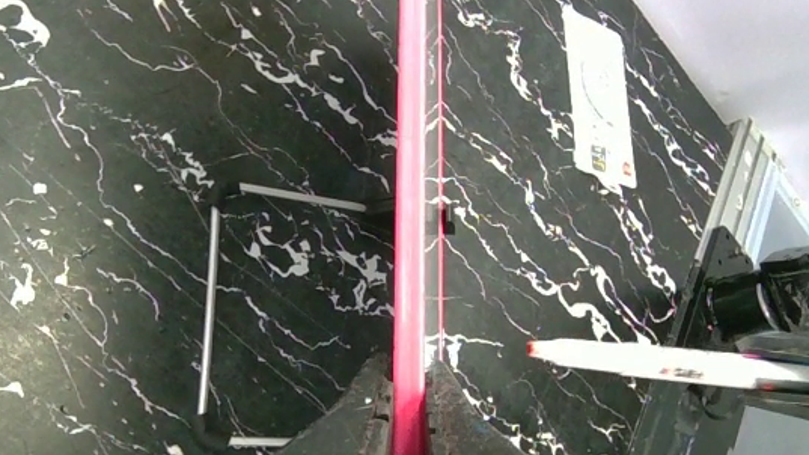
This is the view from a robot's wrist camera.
If a laser dot intended for the thin metal rod seen at (x=214, y=226) fell on the white marker seen at (x=622, y=357), would the dot be off to the right or left of where it should be?
right

For someone standing across from the camera and looking straight back at it, is the white marker seen at (x=622, y=357) to the left or right of the thin metal rod seen at (x=214, y=226)?
left

With a dark bar growing down from the image's top, would the white marker seen at (x=622, y=357) stay uncovered longer than the thin metal rod seen at (x=214, y=226)?
yes

Scanning the photo from top to bottom, which of the white marker seen at (x=622, y=357) or the thin metal rod seen at (x=214, y=226) would you reach first?
the thin metal rod

